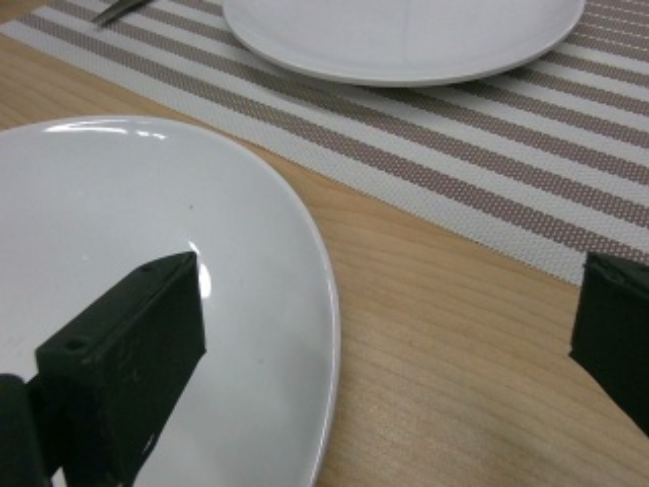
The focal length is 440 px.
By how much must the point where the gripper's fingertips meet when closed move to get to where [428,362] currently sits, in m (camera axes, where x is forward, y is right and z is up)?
(0.023, 0.017, -0.028)

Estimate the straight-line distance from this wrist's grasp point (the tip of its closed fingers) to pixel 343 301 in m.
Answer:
0.042

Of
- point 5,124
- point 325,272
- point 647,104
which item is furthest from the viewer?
point 5,124

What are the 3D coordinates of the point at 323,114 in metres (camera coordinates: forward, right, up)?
(0.211, 0.000, 0.062)

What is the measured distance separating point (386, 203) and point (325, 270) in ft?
0.188

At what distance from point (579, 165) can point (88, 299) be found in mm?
195

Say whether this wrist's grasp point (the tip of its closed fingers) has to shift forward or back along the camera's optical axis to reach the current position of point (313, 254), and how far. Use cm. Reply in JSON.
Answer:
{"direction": "forward", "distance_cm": 2.2}

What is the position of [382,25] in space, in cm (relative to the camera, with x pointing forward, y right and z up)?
(25.0, 3.4, 12.5)

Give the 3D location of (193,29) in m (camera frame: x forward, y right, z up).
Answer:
(0.272, -0.079, 0.131)

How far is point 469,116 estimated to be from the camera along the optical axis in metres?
0.201

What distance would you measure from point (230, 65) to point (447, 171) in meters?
0.138

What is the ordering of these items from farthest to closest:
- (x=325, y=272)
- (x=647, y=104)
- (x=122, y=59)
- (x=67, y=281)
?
(x=122, y=59)
(x=647, y=104)
(x=67, y=281)
(x=325, y=272)

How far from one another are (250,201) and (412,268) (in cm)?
6.2

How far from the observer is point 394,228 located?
6.58 inches

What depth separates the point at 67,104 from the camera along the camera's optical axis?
23.5 cm

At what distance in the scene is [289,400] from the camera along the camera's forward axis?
11.6cm

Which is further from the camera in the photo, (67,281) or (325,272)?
(67,281)

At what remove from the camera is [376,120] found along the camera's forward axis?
205mm

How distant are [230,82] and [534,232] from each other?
0.169 m

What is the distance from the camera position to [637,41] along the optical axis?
0.226 meters

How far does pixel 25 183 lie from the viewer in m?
0.182

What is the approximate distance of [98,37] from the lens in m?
0.276

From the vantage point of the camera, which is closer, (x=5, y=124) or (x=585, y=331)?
(x=585, y=331)

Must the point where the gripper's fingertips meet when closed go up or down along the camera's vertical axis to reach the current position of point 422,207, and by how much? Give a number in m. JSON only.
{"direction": "up", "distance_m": 0.022}

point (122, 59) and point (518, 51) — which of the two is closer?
point (518, 51)

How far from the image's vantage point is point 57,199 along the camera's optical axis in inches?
7.01
